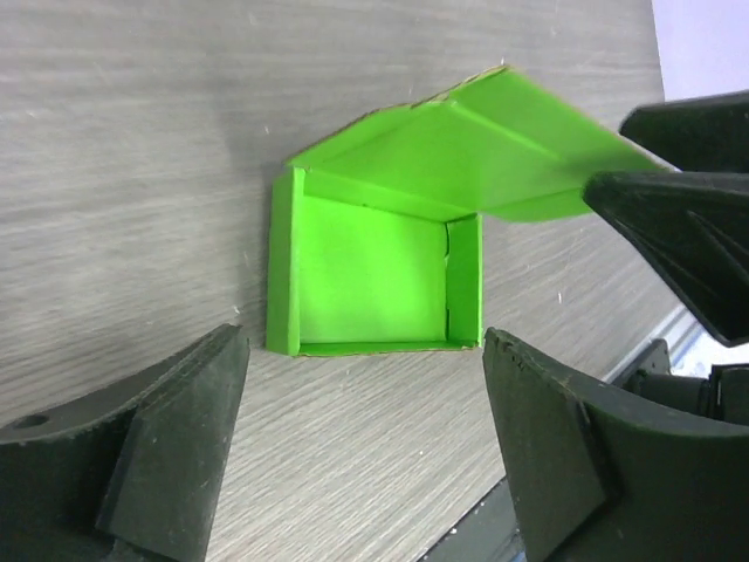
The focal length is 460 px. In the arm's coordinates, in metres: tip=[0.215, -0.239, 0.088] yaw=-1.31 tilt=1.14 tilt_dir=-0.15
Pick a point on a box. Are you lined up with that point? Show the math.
Box: at (380, 204)
Where the gripper would land if it went straight down: (278, 338)
Error right in the picture ~ 0.063 m
Error up in the picture ~ 0.070 m
Picture right, in the arm's axes = (cos(yaw), sin(yaw)) = (cos(-1.31), sin(-1.31)) = (0.258, -0.966)
Picture up, in the arm's axes = (-sin(yaw), cos(yaw)) = (0.966, 0.258)
Move = error right * picture right + error up * picture up = 0.063 * (0.258, -0.966) + 0.070 * (0.966, 0.258) = (0.084, -0.043) m
Target = tip + move = (0.215, -0.239) + (0.084, -0.043) = (0.299, -0.282) m
Length of the move = sqrt(0.084**2 + (-0.043)**2) = 0.094 m
Lined up (within 0.02 m)? 0.094 >= 0.02, so no
